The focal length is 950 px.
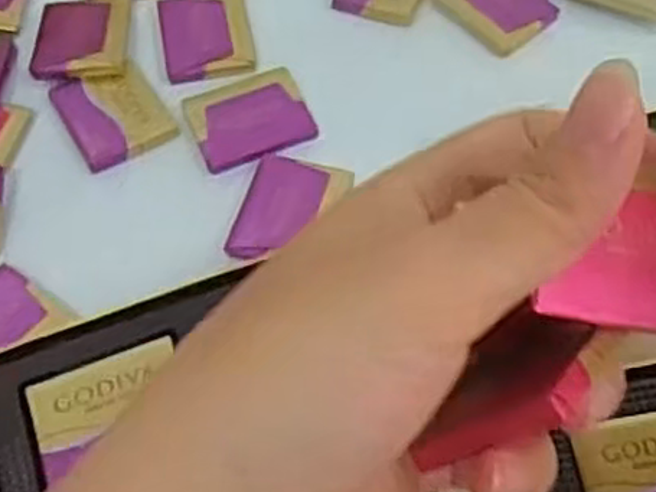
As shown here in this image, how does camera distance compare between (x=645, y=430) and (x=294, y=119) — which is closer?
(x=645, y=430)

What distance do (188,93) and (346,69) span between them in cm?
5.7

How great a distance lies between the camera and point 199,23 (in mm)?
358

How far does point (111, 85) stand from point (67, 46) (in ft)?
0.084

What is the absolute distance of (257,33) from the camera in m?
0.355

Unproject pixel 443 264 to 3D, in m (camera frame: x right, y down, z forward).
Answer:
(0.018, 0.003, 0.151)

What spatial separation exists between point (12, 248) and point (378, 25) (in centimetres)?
15.0

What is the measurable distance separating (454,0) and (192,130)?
11.2 cm

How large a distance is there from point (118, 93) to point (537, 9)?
0.157 m

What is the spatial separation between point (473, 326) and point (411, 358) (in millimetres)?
12

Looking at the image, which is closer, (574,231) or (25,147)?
(574,231)

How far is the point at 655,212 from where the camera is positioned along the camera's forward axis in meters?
0.176

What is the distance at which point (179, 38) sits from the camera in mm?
354

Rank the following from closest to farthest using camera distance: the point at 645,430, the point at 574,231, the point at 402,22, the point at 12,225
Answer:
the point at 574,231
the point at 645,430
the point at 12,225
the point at 402,22

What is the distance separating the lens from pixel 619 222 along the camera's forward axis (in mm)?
173

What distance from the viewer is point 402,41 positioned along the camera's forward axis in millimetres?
351

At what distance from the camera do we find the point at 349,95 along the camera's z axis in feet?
1.110

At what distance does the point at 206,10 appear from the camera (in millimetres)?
362

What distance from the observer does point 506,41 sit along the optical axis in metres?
0.348

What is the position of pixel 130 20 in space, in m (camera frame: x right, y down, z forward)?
(-0.074, -0.084, 0.360)

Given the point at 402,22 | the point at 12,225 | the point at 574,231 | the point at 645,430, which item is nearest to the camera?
the point at 574,231

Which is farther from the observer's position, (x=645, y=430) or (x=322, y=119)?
(x=322, y=119)

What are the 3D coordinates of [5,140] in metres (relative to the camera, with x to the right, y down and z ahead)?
(-0.109, -0.036, 0.334)
